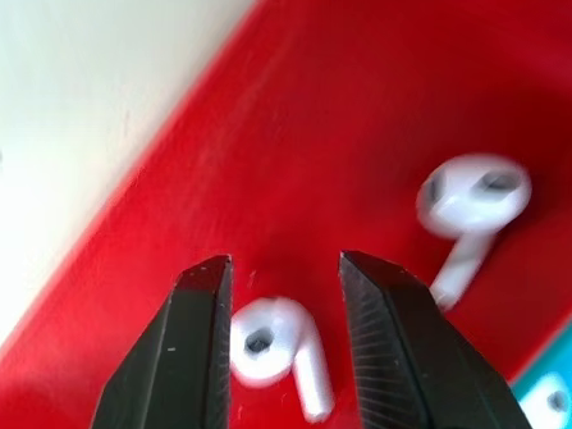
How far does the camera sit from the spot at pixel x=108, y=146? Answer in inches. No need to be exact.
4 in
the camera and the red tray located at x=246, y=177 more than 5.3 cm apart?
Yes
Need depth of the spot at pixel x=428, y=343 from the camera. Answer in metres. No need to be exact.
0.07 m
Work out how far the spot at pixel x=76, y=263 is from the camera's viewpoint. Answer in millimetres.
113 mm
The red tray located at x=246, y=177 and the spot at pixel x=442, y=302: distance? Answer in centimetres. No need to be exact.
5 cm
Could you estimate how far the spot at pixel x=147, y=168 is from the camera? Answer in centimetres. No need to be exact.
11 cm
